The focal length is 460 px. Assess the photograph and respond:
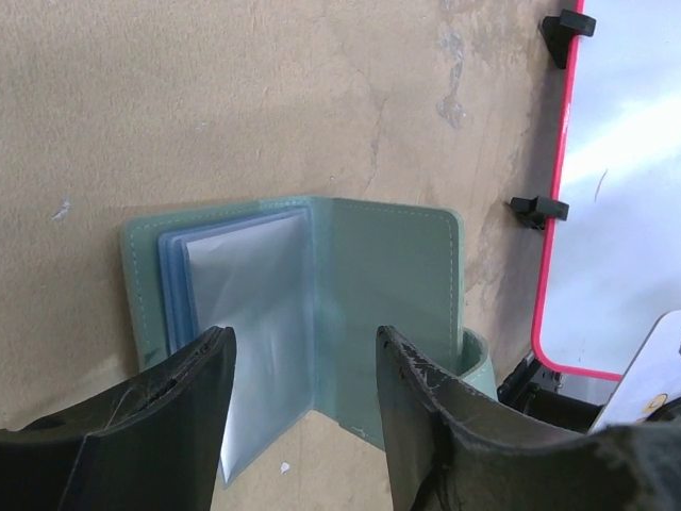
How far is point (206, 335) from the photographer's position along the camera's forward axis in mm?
128

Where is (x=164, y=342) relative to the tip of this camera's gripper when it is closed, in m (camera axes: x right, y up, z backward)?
(-0.048, -0.003, -0.006)

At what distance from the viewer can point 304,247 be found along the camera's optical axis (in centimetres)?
19.4

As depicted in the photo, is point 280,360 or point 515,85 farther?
point 515,85

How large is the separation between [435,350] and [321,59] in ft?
0.44

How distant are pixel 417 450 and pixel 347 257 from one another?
110 mm

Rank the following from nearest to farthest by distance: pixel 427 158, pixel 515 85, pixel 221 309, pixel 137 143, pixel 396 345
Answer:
pixel 396 345 < pixel 137 143 < pixel 221 309 < pixel 427 158 < pixel 515 85

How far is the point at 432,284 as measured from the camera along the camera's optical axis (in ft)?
0.54

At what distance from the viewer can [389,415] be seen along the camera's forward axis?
115 millimetres

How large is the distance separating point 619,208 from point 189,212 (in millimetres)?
354

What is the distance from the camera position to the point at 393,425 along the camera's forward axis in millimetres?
110

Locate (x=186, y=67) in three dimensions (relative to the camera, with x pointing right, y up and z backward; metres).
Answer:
(-0.052, 0.064, -0.154)

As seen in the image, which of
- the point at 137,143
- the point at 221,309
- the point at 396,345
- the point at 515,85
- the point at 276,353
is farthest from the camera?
the point at 515,85

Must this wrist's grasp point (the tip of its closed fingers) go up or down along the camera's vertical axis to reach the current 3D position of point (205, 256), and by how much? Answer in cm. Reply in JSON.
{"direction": "up", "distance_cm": 2.6}

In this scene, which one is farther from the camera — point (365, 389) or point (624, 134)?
point (624, 134)

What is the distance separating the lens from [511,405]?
42.5cm

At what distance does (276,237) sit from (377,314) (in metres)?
0.05

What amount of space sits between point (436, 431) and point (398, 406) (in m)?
0.03

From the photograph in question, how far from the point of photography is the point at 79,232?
0.14 m

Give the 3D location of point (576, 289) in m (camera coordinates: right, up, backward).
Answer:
(0.186, -0.027, -0.365)

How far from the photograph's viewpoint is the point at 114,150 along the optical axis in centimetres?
13.9

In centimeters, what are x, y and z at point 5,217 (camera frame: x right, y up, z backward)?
(-9.0, 1.0, -12.0)

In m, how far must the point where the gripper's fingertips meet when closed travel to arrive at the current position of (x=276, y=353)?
0.05

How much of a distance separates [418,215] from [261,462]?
0.431 ft

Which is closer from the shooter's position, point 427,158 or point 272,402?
point 272,402

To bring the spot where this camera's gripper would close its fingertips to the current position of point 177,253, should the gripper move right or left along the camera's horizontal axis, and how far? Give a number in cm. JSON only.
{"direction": "left", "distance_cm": 4.2}

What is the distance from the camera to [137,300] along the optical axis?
14.7 cm
